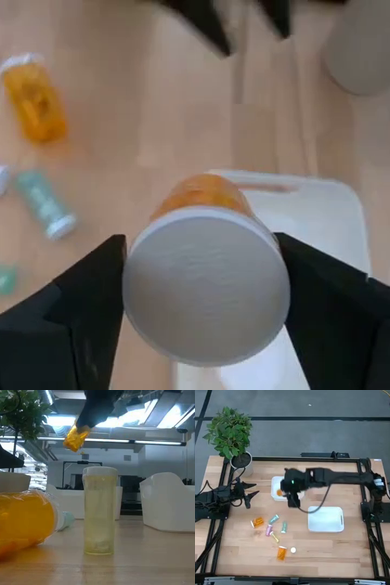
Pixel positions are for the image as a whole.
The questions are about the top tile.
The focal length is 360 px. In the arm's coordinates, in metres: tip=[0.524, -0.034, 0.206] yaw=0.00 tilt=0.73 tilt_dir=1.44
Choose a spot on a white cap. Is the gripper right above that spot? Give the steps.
White cap: pixel (207, 284)
Going straight down, the gripper lands at: (201, 254)
Gap right in the image: about -0.003 m
Gap up in the image: about -0.011 m
Image right, in the arm's axes = (cos(yaw), sin(yaw)) = (cos(0.00), sin(0.00)) = (1.000, 0.000)
Image up, in the arm's axes = (-sin(yaw), cos(yaw)) = (0.000, 1.000)
Move = gap right * image right + gap up * image up = -0.003 * (1.000, 0.000) + (-0.011) * (0.000, 1.000) = (-0.003, -0.011) m
New position = tip + move = (0.524, -0.034) + (-0.003, -0.011) = (0.521, -0.045) m
Distance to move = sqrt((-0.003)^2 + (-0.011)^2) = 0.011 m
Lined up (within 0.02 m)? 0.011 < 0.02, so yes
